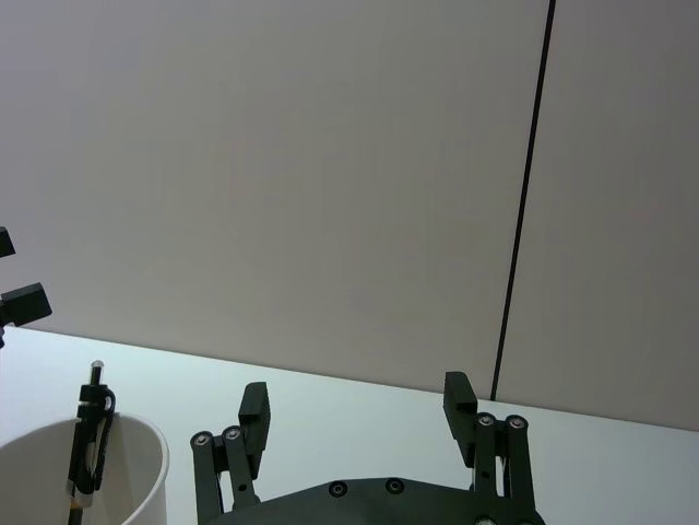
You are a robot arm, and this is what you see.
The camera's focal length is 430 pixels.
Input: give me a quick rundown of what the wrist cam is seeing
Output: A black two-finger gripper is at the bottom of the frame, over a white surface with a plain grey panel behind it that has a dark line running down it. A white cup with a black pen in it sits at the lower left. Part of another black object pokes in at the left edge.
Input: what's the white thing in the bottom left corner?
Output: A white cup
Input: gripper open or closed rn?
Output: It's open, with the fingers spread wide apart.
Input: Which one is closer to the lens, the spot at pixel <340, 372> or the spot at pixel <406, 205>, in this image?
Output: spot at pixel <406, 205>
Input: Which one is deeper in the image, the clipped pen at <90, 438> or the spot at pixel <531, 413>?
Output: spot at pixel <531, 413>
